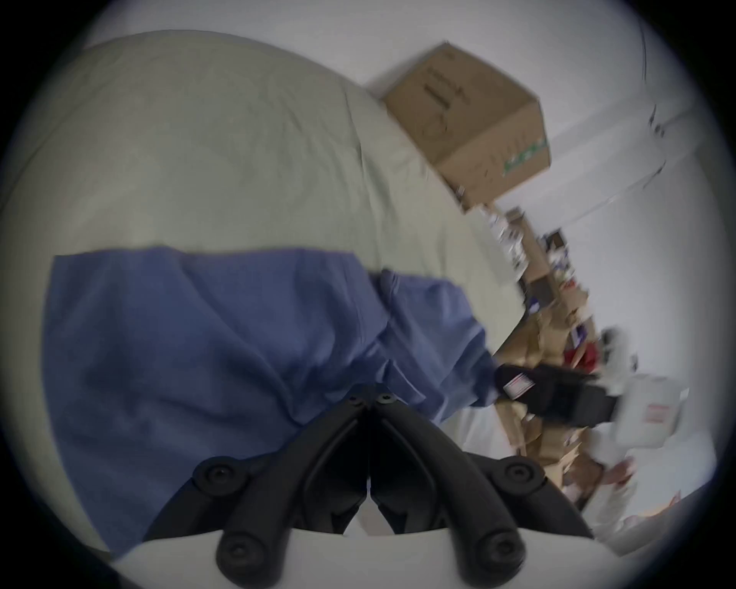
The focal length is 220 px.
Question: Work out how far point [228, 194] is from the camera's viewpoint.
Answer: About 0.13 m

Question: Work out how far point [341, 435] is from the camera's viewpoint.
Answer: About 0.07 m

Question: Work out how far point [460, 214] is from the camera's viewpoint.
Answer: About 0.60 m

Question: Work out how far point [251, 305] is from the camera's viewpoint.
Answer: About 0.12 m

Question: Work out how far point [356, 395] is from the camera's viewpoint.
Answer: About 0.09 m

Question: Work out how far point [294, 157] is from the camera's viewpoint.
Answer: About 0.20 m

